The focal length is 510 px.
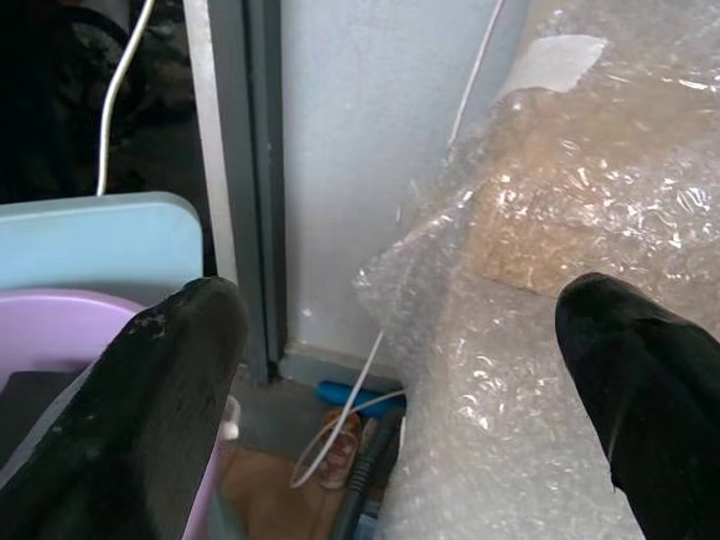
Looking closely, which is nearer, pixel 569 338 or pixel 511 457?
pixel 569 338

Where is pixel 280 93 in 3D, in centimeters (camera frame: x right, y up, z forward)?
(-11.1, 24.8, 71.0)

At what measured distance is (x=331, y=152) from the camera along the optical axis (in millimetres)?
731

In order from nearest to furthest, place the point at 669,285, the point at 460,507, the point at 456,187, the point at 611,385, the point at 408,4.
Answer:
the point at 611,385 < the point at 669,285 < the point at 456,187 < the point at 460,507 < the point at 408,4

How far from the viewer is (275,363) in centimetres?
91.9

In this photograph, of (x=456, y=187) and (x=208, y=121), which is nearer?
(x=456, y=187)

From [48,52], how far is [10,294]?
755mm

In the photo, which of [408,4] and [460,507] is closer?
[460,507]

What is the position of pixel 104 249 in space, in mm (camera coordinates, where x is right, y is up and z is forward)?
(-207, 17, 413)

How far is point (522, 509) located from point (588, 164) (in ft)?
0.454

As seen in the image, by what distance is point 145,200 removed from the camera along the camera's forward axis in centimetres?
41.4

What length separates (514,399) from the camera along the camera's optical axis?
18.5 cm

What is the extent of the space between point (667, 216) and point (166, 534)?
150 mm

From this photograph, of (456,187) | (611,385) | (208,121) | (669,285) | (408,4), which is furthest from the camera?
(208,121)

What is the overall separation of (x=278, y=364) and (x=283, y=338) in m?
0.051

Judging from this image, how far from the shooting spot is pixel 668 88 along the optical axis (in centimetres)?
16.1

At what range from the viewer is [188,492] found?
0.076 metres

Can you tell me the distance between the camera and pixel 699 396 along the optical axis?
0.061 metres

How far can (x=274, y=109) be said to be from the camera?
0.715 meters

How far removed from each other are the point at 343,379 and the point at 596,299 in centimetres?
81.5

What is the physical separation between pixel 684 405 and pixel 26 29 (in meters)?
1.153

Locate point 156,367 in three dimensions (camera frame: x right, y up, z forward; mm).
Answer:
(-26, -13, 66)

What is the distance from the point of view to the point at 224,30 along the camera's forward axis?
63.8 cm
